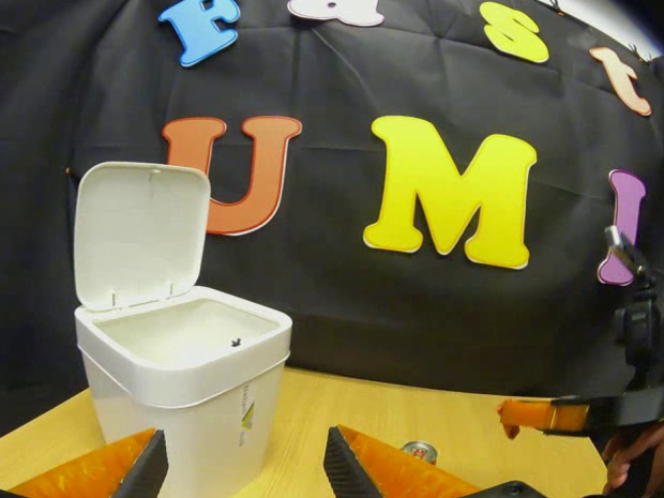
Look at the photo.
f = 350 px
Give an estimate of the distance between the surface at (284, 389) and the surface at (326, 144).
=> Approximately 55.5 cm.
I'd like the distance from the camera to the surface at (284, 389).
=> The camera is 62.5 cm from the surface at (284, 389).
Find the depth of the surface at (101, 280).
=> 31.1 cm or so.
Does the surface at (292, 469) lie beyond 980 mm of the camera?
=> no
